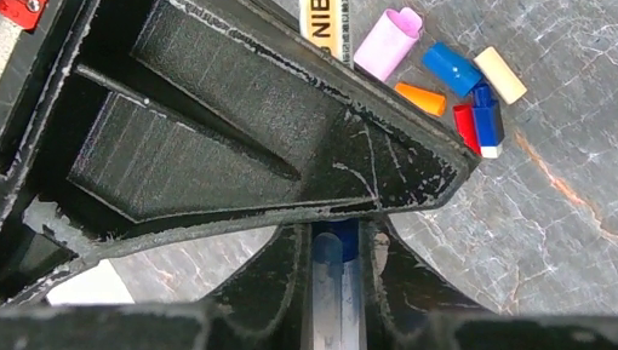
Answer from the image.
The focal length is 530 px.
Q1. Say the depth of point (490, 78). Give it in m. Return JSON.
A1. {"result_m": 0.263}

Q2. what depth is point (511, 182) at
Give it in m. Return JSON.
A2. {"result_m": 0.293}

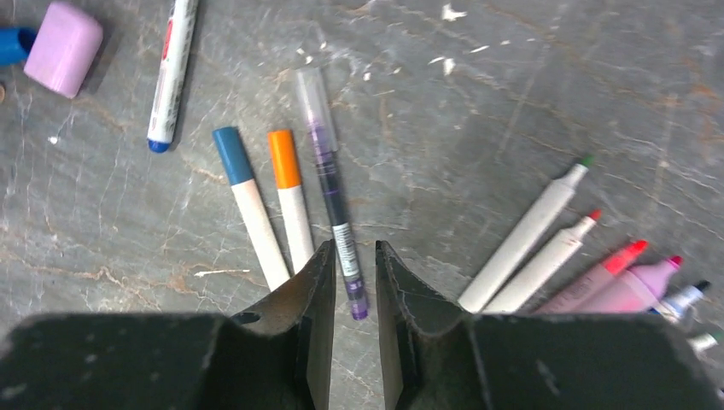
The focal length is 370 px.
Q3. Say the depth of point (489, 173). Give it in m. Return JSON.
A3. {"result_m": 0.201}

Q4. what depth is point (435, 287) at
Give it in m. Return JSON.
A4. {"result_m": 0.216}

